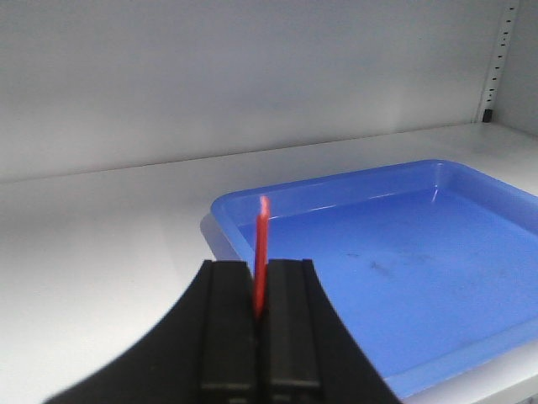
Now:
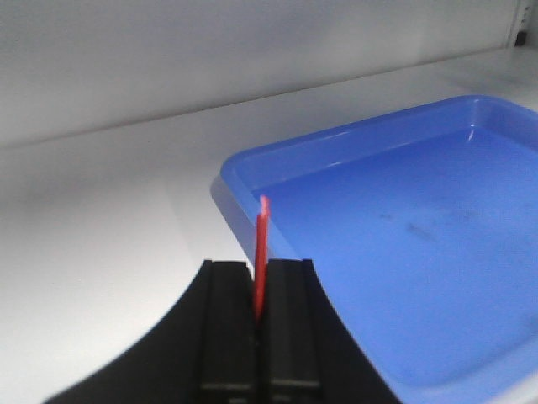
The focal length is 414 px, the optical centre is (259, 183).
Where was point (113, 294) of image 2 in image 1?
[107, 307]
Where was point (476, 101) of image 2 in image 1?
[439, 165]
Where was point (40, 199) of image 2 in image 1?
[46, 225]
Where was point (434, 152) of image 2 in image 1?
[400, 206]
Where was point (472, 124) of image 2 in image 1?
[436, 185]
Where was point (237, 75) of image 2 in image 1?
[232, 130]
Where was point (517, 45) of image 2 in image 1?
[484, 120]
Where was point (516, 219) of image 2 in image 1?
[466, 264]
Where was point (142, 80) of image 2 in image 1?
[147, 129]
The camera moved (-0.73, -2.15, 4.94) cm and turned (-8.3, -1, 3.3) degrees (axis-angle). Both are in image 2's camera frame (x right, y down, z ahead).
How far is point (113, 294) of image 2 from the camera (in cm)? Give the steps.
Match in image 1: (107, 307)
Lens distortion: small
Corrected for the turn = (107, 307) rotated by (8.3, 1, -3.3) degrees = (125, 251)
Parallax in y = 251 - 294 = -43 px
Pixels from centre = 251 - 183 = 68 px
Depth = (focal length * move down - pixels from centre * move ahead) / parallax = (414 * (-2.15) - 68 * 4.94) / (-43) = (-890.1 - 335.92) / (-43) = -1226.02 / (-43) = 28.5 cm
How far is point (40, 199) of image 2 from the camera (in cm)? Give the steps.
Match in image 1: (46, 225)
Lens distortion: small
Corrected for the turn = (46, 225) rotated by (8.3, 1, -3.3) degrees = (57, 177)
Parallax in y = 177 - 199 = -22 px
Pixels from centre = 177 - 183 = -6 px
Depth = (focal length * move down - pixels from centre * move ahead) / parallax = (414 * (-2.15) - (-6) * 4.94) / (-22) = (-890.1 - (-29.64)) / (-22) = -860.46 / (-22) = 39.1 cm
